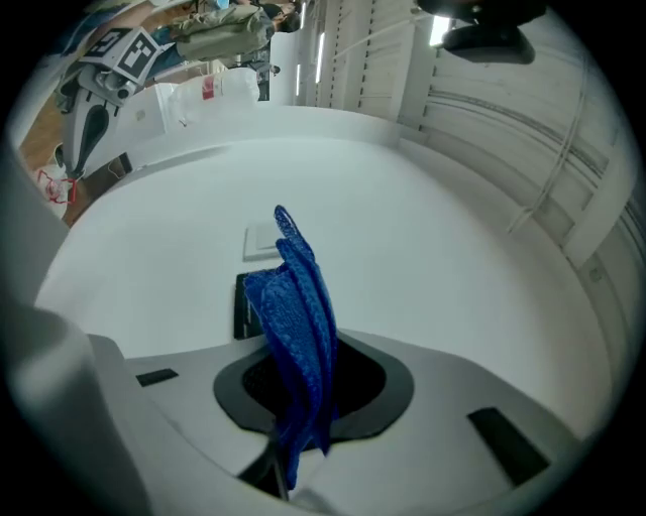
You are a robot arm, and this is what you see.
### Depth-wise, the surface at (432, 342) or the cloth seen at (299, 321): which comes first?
cloth seen at (299, 321)

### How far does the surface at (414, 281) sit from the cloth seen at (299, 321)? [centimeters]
21.6

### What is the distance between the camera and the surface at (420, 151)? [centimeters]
97.9

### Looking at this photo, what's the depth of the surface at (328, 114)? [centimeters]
95.4

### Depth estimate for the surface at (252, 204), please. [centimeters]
32.7

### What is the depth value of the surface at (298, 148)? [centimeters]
74.3

